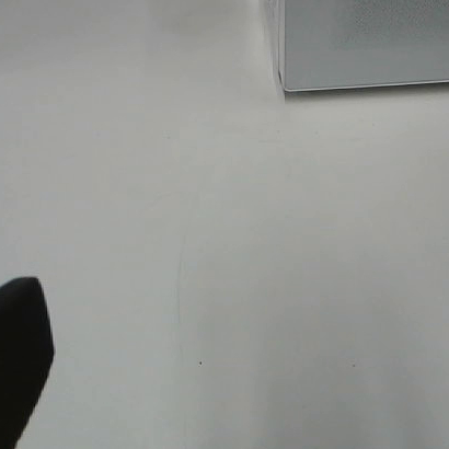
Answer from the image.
Quick one: depth of the microwave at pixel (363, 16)?
It's about 46.7 cm away.
Does the microwave lie left or right of the jaws?
Right!
In the wrist image, what vertical offset does the microwave have from the end effector's pointing axis?
Move 4.2 cm up.
